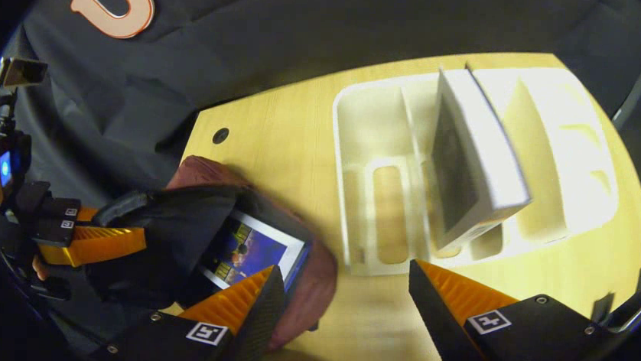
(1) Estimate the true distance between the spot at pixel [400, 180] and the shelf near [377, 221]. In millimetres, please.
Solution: Around 84 millimetres.
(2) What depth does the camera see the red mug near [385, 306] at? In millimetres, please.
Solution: This image doesn't seem to have a red mug in it.
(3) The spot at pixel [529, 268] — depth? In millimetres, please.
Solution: Depth: 261 millimetres.
